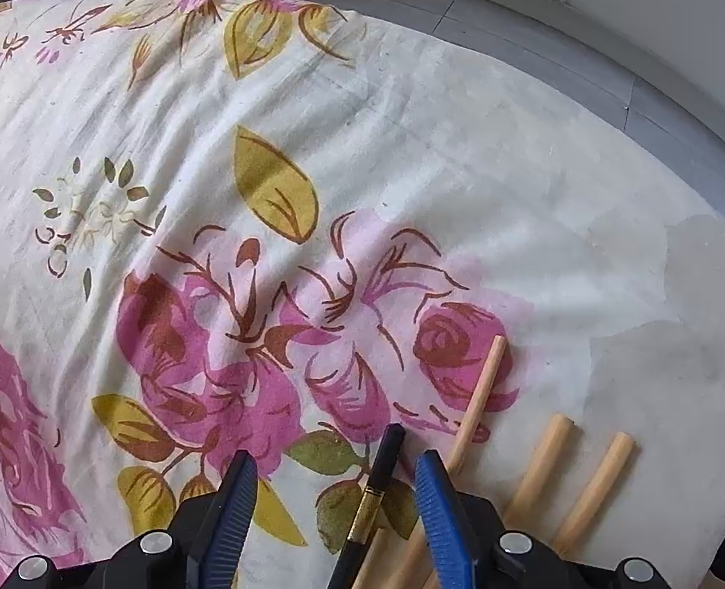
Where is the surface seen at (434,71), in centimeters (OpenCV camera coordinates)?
(3.0, -9.2, 15.6)

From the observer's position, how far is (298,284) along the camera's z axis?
5.68 inches

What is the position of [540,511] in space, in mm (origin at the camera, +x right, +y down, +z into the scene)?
(63, 73, 125)

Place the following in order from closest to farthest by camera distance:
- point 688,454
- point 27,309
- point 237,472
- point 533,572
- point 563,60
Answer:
point 533,572
point 237,472
point 688,454
point 27,309
point 563,60

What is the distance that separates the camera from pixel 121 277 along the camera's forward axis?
14.9cm

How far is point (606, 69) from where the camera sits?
1.680 ft

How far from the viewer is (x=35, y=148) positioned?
0.548 ft

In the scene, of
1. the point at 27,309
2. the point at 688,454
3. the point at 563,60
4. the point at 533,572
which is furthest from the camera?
the point at 563,60

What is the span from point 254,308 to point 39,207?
128mm

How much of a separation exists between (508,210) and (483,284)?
29 mm

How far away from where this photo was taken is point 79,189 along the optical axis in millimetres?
158

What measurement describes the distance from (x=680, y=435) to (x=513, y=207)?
0.109 meters

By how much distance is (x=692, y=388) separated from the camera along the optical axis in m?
0.127

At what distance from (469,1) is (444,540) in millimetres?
709

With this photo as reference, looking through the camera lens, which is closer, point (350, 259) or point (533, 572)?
point (533, 572)

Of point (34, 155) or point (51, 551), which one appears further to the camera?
point (34, 155)

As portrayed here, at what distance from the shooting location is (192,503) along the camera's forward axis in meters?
0.085

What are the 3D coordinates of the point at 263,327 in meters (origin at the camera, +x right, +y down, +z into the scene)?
(-0.033, 0.011, 0.143)

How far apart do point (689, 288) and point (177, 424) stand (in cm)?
20.3

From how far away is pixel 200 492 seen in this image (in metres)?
0.134

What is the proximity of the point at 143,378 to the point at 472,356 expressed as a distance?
0.118 meters

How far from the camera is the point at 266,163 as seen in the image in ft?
0.500
